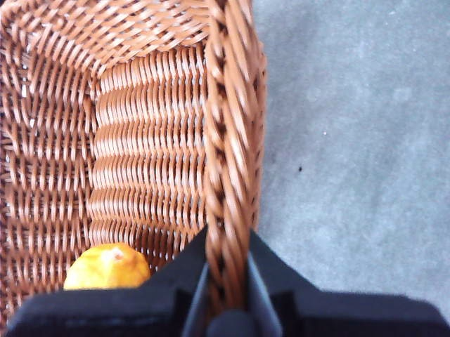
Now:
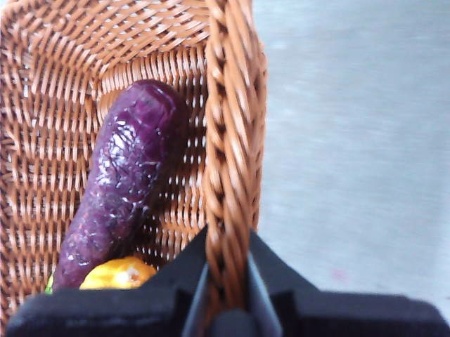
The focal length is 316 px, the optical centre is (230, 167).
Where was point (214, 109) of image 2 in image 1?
moved
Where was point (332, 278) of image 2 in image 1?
out of view
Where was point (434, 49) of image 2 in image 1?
out of view
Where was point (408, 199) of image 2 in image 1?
out of view
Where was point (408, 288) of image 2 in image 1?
out of view
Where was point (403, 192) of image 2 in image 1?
out of view
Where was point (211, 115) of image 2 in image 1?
moved
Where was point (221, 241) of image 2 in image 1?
moved
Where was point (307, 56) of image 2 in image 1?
out of view
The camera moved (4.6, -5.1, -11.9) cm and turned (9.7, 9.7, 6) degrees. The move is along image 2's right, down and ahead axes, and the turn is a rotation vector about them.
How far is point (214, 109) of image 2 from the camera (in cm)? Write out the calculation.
In image 1: it moved, so can't triangulate
Depth ~ 9.4 cm
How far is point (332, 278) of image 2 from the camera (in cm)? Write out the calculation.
In image 1: out of view, so can't triangulate
Depth ~ 29.8 cm
